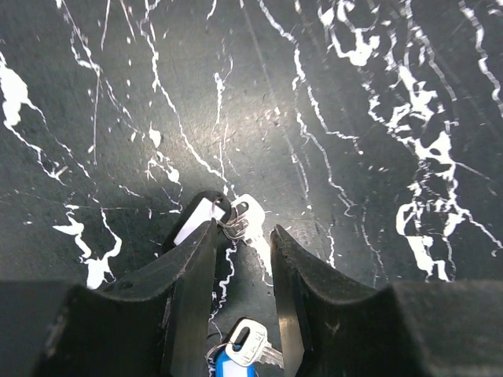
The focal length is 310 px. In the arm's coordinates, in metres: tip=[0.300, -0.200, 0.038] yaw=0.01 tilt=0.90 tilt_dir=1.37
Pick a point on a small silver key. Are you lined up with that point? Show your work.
Small silver key: pixel (255, 349)
Going straight down, the gripper lands at: (231, 224)
Error right in the picture ≈ 0.013 m
Error up in the picture ≈ -0.071 m
Picture right, in the arm's axes = (cos(yaw), sin(yaw)) = (cos(0.01), sin(0.01)) = (1.000, 0.010)
Picture up, in the arm's axes = (-sin(yaw), cos(yaw)) = (-0.010, 1.000)
Move = error right × picture right + error up × picture up = 0.013 × (1.000, 0.010) + (-0.071) × (-0.010, 1.000) = (0.014, -0.071) m
New position = tip + move = (0.300, -0.200) + (0.014, -0.071) = (0.314, -0.271) m
Length of the move = √(0.014² + (-0.071)²) = 0.072 m
Lined up (within 0.02 m)? 0.072 ≥ 0.02, so no
